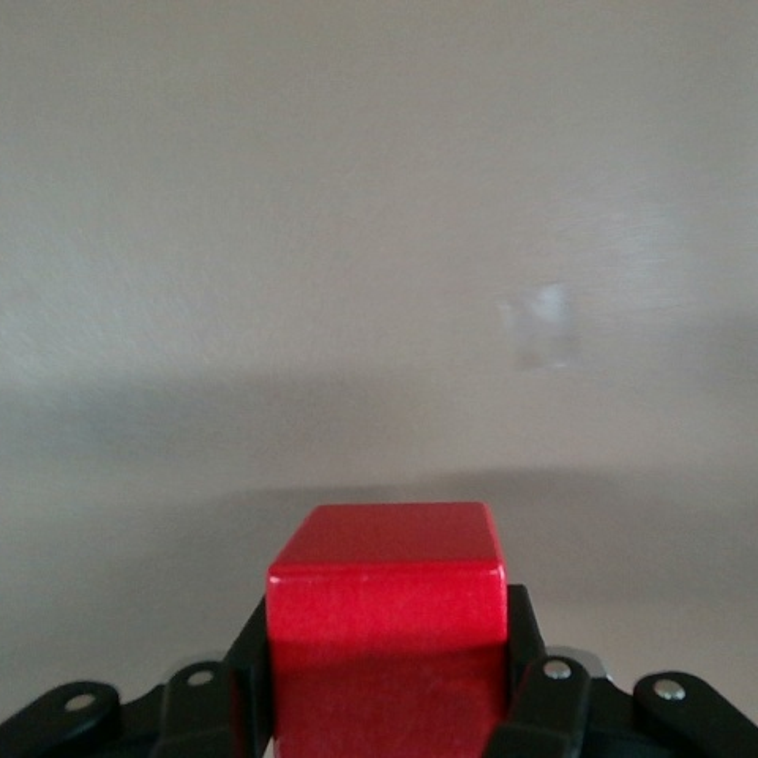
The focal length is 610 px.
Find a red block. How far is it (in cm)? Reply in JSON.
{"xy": [387, 607], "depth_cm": 12.3}
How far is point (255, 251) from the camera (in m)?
0.219
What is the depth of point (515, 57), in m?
0.213
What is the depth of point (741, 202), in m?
0.217
